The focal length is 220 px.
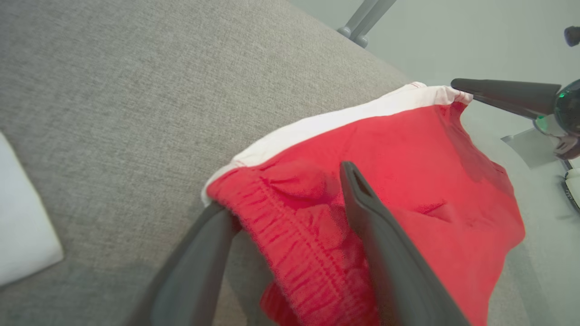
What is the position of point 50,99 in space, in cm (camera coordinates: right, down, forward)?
(-10.3, -2.4, 8.8)

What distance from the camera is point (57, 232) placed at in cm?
7.4

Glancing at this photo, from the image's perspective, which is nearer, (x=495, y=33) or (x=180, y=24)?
(x=180, y=24)

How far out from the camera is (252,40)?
0.539 feet

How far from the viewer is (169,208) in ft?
0.309

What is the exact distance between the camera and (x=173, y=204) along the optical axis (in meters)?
0.096

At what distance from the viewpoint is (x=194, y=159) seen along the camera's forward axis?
0.108m

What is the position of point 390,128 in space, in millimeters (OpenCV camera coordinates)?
(89, -25, 199)

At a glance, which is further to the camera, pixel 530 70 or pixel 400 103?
pixel 530 70

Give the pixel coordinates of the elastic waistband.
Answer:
(290, 235)

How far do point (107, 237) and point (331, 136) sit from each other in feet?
0.432

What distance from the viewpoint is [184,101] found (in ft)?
0.385

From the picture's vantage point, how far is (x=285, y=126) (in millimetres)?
143

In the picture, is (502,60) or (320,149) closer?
(320,149)

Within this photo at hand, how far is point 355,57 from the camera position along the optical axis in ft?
0.765

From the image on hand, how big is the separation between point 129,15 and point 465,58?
0.851 metres

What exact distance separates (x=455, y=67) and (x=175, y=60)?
0.846 metres

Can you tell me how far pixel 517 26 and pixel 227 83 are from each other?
82.5 centimetres
